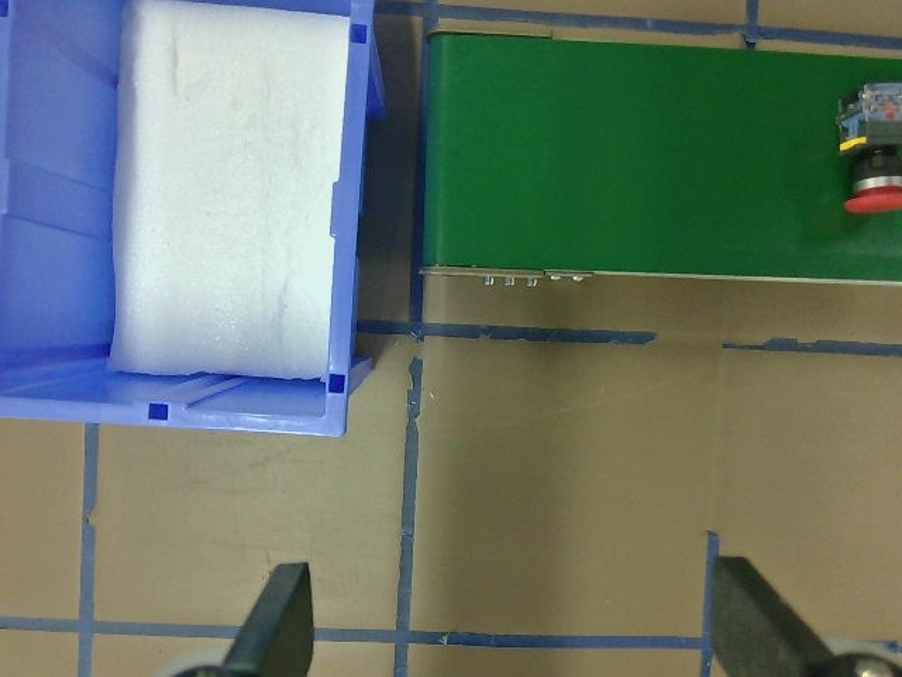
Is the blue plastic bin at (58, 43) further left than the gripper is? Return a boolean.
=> True
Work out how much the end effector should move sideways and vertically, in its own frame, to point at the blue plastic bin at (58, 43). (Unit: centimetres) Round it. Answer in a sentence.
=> The gripper should go 25 cm to the left and 21 cm up.
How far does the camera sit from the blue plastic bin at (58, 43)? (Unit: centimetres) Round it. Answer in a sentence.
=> I'd estimate 39 cm.
